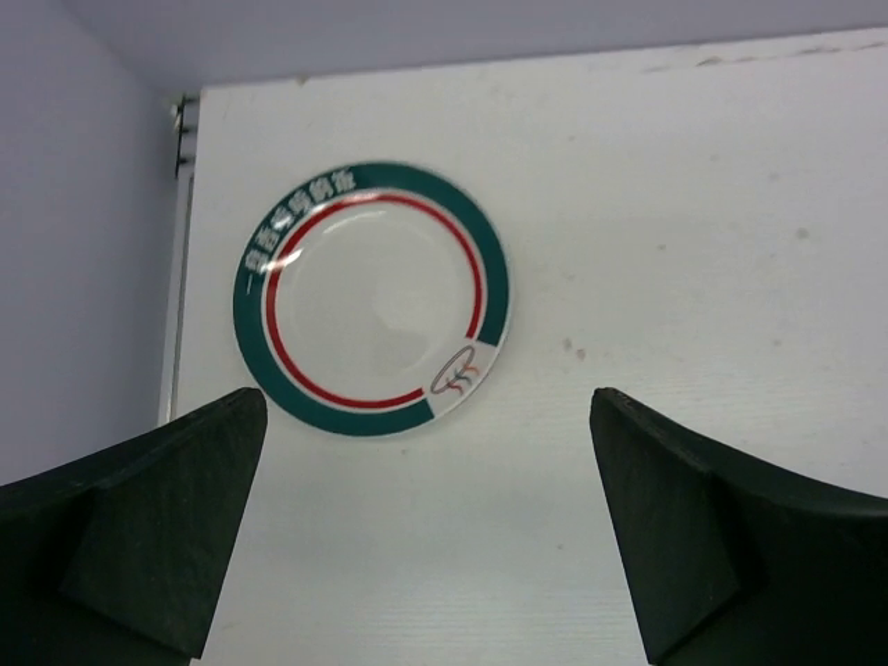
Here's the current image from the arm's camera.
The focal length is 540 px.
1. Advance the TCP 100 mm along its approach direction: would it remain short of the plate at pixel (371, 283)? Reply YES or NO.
YES
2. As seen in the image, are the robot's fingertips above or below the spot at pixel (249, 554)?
The robot's fingertips appear above the spot at pixel (249, 554) in the image.
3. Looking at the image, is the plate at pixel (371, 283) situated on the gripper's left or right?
Going by the photo, left.
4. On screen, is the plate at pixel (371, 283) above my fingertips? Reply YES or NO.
YES.
